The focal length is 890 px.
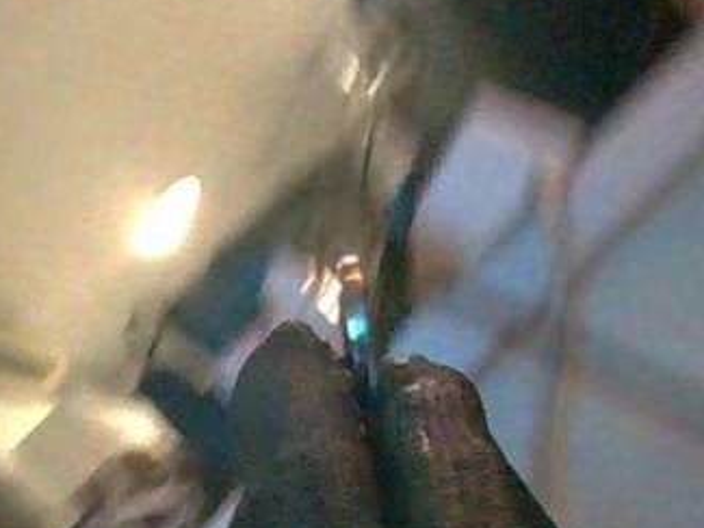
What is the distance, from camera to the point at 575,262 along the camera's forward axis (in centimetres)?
40.6

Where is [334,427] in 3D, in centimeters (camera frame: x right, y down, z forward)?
(-0.2, 1.5, 7.6)

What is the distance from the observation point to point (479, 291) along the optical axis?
39.9cm

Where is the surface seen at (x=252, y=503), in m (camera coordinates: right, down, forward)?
(-0.008, 0.019, 0.068)

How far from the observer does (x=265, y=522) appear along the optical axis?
65 millimetres

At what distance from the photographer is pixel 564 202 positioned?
40.6cm

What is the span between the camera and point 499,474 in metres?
0.071

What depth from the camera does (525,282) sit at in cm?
39.9

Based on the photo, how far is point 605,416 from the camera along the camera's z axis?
0.408 metres

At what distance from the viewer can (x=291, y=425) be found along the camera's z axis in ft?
0.251

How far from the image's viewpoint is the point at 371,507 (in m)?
0.068

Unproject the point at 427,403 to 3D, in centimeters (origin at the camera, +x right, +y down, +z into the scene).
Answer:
(0.7, 1.3, 8.2)
